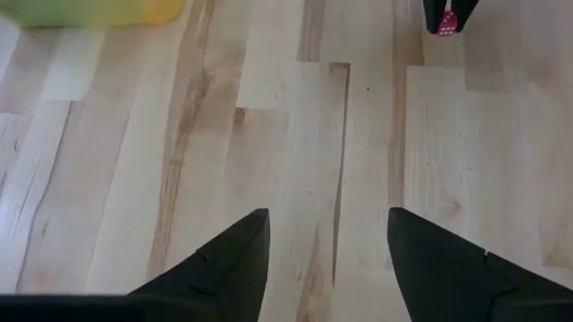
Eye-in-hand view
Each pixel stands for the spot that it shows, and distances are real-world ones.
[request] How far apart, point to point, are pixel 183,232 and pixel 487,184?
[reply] 0.215 m
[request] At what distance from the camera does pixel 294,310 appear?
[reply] 0.229 m from the camera.
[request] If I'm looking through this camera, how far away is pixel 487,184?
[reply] Close to 0.235 m.
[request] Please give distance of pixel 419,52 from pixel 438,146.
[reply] I'd say 0.079 m.
